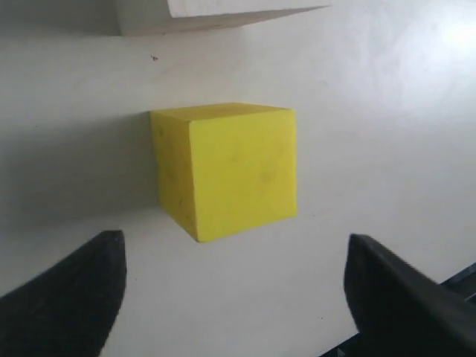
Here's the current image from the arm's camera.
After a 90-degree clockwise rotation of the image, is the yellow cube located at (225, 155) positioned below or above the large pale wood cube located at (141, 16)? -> Below
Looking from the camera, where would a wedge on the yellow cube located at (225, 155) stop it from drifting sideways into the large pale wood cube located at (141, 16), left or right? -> Left
